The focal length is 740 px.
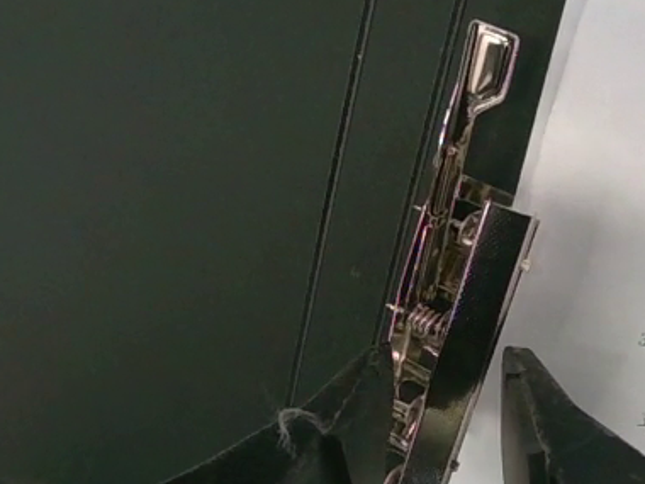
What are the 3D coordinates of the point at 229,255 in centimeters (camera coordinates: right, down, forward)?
(-2.2, 0.4, 19.7)

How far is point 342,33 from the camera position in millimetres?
163

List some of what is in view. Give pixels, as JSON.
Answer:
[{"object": "shiny metal clip", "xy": [459, 270]}]

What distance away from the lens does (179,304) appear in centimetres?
21.1

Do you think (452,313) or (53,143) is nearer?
(452,313)

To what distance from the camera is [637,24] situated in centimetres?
12.7

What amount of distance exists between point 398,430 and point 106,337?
10.7cm

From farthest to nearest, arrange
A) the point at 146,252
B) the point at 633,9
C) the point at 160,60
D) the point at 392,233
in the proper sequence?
the point at 146,252 > the point at 160,60 > the point at 392,233 > the point at 633,9

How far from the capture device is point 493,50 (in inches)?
5.37

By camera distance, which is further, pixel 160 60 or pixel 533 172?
pixel 160 60

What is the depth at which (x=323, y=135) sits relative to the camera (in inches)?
6.77

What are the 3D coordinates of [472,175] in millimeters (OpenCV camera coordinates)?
(31, -14, 152)

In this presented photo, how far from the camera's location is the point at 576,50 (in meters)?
0.134

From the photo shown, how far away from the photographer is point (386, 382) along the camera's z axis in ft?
0.480

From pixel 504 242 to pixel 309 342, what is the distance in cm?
7.2

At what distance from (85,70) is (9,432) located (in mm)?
134

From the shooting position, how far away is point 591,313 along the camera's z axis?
14.5 cm

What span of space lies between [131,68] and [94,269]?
0.198 ft
